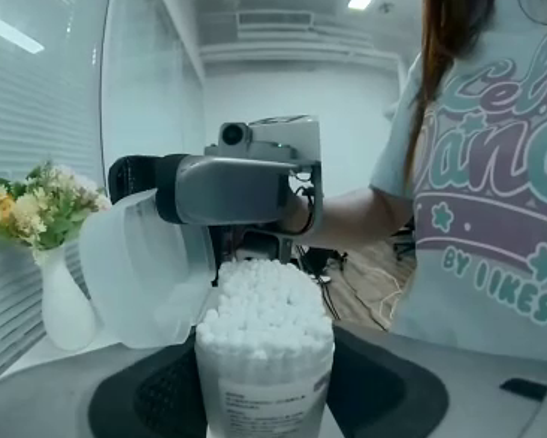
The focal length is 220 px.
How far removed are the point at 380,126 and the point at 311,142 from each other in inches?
139.06

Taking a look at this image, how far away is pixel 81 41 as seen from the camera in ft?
1.429

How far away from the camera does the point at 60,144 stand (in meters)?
0.427

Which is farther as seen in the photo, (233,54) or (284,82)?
(284,82)

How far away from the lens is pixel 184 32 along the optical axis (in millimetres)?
1538

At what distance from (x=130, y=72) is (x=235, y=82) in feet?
7.224

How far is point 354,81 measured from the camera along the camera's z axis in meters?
2.915

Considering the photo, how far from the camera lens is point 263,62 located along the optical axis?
2681 mm

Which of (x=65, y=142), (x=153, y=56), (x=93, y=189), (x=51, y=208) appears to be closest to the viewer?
(x=51, y=208)

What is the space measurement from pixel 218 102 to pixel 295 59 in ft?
3.880

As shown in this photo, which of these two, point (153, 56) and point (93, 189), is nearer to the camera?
point (93, 189)

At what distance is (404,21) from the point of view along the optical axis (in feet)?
7.022

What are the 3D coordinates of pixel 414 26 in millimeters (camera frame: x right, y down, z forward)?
(1921, -2546, 2174)

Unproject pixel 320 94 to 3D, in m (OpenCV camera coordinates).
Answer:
(0.664, -1.713, 2.863)

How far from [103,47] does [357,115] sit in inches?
124.11

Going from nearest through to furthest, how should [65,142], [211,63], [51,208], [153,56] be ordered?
1. [51,208]
2. [65,142]
3. [153,56]
4. [211,63]

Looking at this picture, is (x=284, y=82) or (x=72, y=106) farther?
(x=284, y=82)

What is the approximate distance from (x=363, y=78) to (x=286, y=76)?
1202 mm

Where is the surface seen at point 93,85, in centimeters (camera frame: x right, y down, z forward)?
(-57.2, -42.5, 53.4)

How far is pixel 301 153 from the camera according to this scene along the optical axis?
166 mm

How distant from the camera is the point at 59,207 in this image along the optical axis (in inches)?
10.54

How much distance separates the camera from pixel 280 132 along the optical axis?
168mm

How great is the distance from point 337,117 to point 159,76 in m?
2.470
